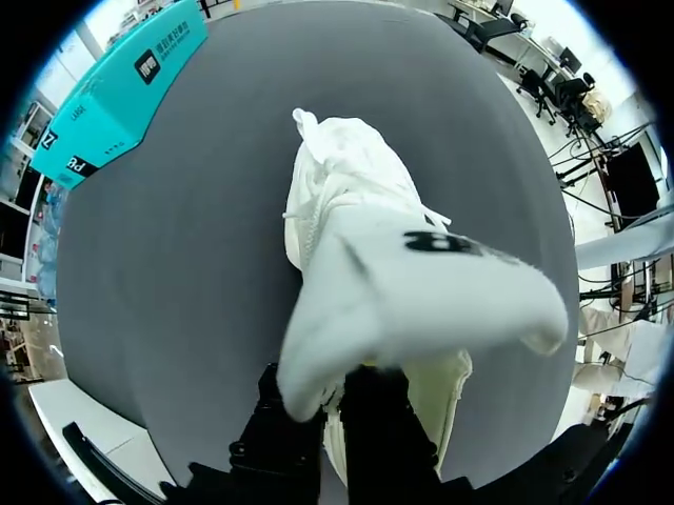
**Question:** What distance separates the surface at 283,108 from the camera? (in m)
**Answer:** ~0.211 meters

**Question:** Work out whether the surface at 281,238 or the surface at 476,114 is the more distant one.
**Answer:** the surface at 476,114

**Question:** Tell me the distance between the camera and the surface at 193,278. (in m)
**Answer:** ~0.178 meters

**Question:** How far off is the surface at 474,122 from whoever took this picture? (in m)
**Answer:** ~0.224 meters

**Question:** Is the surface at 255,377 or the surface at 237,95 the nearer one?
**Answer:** the surface at 255,377

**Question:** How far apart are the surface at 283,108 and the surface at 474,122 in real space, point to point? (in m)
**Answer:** ~0.257 meters

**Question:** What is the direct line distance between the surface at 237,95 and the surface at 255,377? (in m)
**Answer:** ~0.330 meters

